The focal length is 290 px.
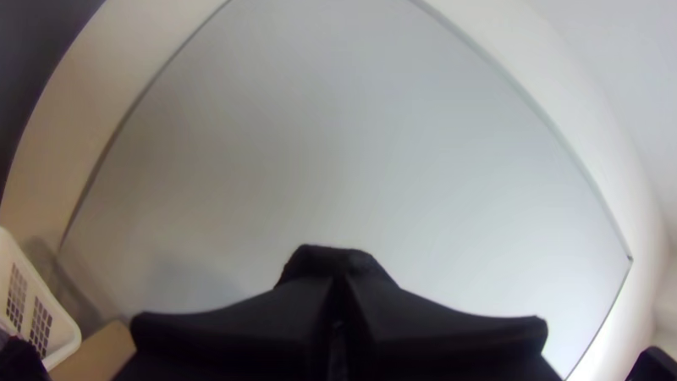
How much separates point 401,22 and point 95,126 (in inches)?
39.10

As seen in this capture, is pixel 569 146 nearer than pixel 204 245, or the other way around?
pixel 204 245

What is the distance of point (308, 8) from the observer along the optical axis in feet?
2.39

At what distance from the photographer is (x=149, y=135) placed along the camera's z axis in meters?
0.68

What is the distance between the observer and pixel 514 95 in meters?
0.75

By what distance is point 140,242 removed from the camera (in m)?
0.66

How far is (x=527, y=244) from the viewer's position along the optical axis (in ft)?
2.43

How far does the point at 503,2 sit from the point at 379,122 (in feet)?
2.34

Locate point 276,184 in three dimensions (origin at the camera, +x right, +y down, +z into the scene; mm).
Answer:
(-150, -14, 697)

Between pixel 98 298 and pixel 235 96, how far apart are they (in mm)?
756

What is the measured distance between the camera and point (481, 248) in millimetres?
728

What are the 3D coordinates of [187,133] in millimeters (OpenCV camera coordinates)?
(-397, -153, 687)

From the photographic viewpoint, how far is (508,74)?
2.477 ft

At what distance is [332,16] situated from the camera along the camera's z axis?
730 millimetres

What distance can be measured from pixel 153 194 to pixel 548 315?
128.8cm
